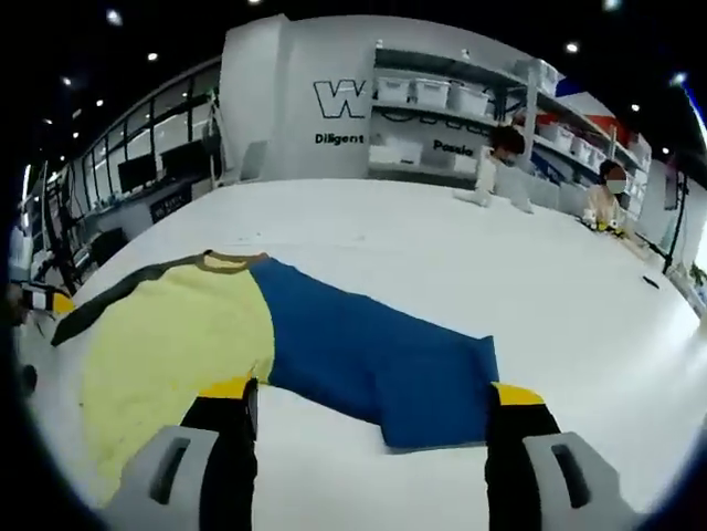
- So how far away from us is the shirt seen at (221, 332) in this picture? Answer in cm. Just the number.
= 20.7
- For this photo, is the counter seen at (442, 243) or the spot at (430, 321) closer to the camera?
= spot at (430, 321)
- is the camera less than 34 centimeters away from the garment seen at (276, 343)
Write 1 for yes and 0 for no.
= 1
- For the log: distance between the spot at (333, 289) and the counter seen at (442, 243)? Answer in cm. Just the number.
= 23.1
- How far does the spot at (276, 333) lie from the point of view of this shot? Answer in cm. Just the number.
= 21.4
